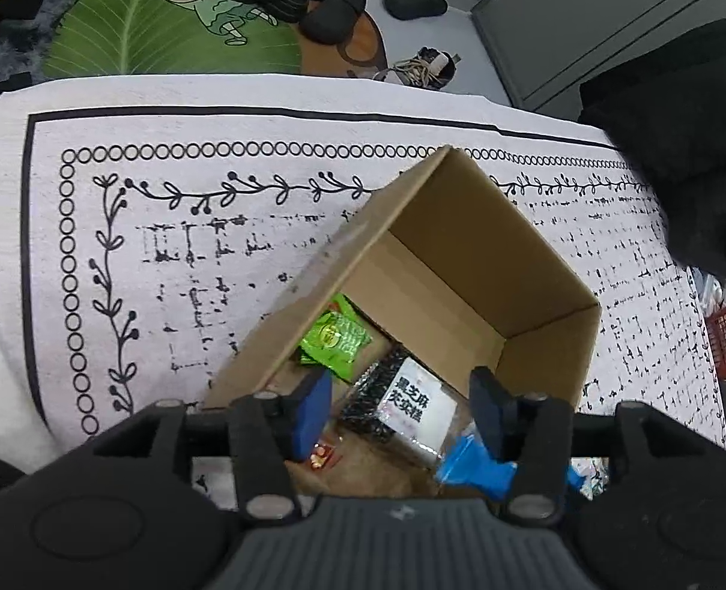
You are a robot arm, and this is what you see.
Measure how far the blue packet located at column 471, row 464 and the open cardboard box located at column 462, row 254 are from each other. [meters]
0.164
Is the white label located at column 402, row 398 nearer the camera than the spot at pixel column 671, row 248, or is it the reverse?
white label located at column 402, row 398
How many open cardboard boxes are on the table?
Just one.
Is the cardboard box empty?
No, there are several packets inside it.
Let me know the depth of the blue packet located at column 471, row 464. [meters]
0.176
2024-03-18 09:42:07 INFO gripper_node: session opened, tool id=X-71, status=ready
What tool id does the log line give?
X-71
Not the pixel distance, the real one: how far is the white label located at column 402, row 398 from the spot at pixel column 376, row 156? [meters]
0.187
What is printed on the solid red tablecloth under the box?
The tablecloth is white, with black vines, circles and writing-like marks.
